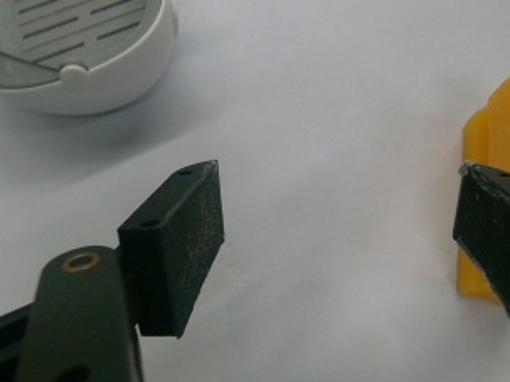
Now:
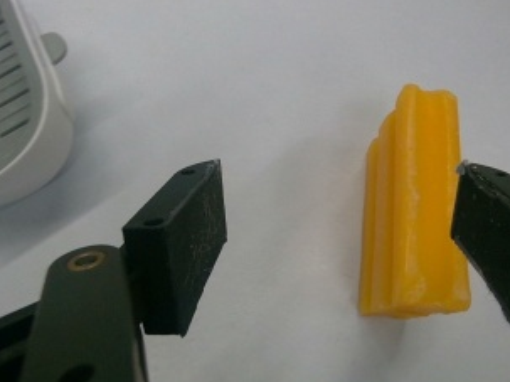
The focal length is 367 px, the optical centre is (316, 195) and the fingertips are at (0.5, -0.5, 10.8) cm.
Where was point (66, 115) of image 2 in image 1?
[174, 27]
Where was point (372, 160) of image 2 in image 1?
[478, 132]
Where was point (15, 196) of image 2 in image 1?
[104, 104]
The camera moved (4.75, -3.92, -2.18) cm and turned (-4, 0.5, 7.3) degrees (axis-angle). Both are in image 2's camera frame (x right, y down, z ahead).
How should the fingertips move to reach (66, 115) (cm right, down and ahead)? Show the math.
Match in image 1: (174, 27)
Lens distortion: small
Corrected for the turn = (174, 27) rotated by (4, -0.5, -7.3) degrees = (143, 15)
Parallax in y = 15 - 115 = -100 px
Pixels from centre = 15 - 195 = -180 px
Depth = (focal length × move down - pixels from centre × move ahead) / parallax = (367 × (-3.92) - (-180) × (-2.18)) / (-100) = (-1438.64 - 392.4) / (-100) = -1831.04 / (-100) = 18.3 cm
Right of the camera ≈ -12.6 cm
Down from the camera ≈ -4.1 cm
From the fingertips = (right, down, depth) - fingertips = (-12.6, -4.1, 18.3) - (0.5, -0.5, 10.8) = (-13.1, -3.6, 7.5) cm
Would the fingertips close on that exact spot? no
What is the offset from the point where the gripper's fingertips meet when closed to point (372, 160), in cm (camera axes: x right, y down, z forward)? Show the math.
Match in image 1: (478, 132)
Lens distortion: small
Corrected for the turn = (478, 132) rotated by (4, -0.5, -7.3) degrees = (466, 85)
Parallax in x = 466 - 372 = 94 px
Pixels from centre = 466 - 316 = 150 px
Depth = (focal length × move right - pixels from centre × move ahead) / parallax = (367 × 4.75 - 150 × (-2.18)) / 94 = (1743.25 - (-327)) / 94 = 2070.25 / 94 = 22.0 cm
Right of the camera = (x - centre x) × depth / focal length = (372 - 316) × 22.0 / 367 = 3.4 cm
Down from the camera = (y - centre y) × depth / focal length = (160 - 195) × 22.0 / 367 = -2.1 cm
From the fingertips = (right, down, depth) - fingertips = (3.4, -2.1, 22.0) - (0.5, -0.5, 10.8) = (2.9, -1.6, 11.2) cm
Would the fingertips close on that exact spot? no
